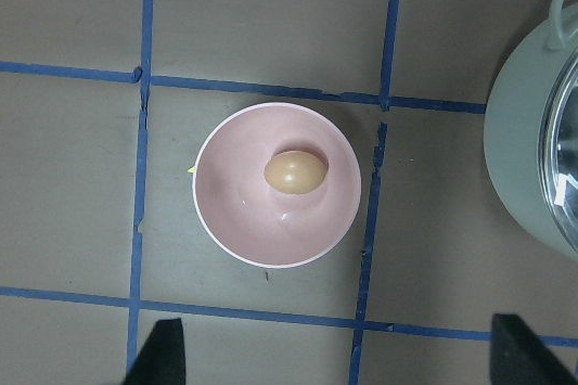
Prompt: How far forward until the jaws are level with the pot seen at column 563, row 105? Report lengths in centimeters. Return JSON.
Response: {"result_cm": 22}

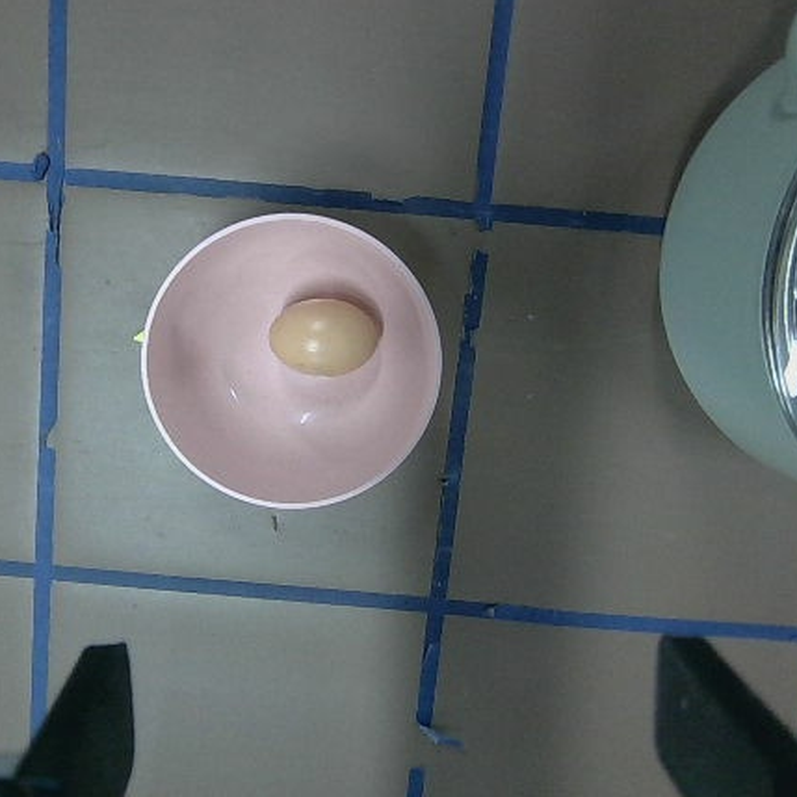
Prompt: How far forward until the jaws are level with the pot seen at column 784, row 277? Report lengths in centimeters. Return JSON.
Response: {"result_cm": 20}

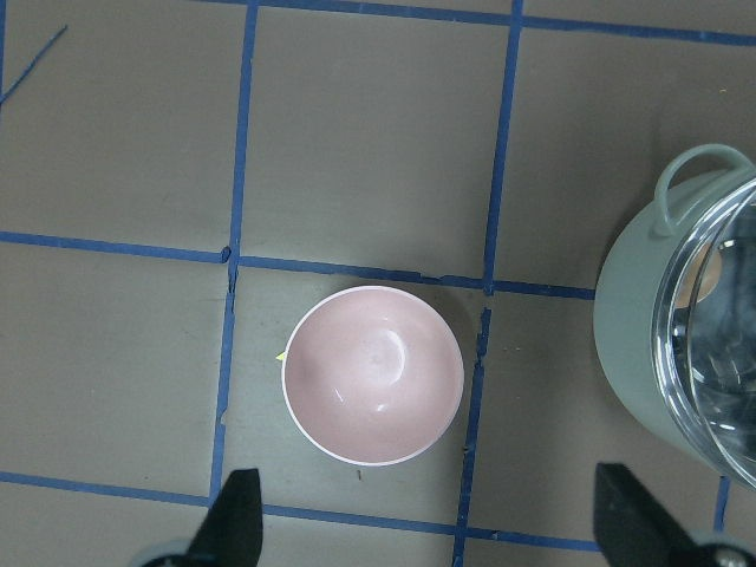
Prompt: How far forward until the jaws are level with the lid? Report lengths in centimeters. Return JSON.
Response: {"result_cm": 30}

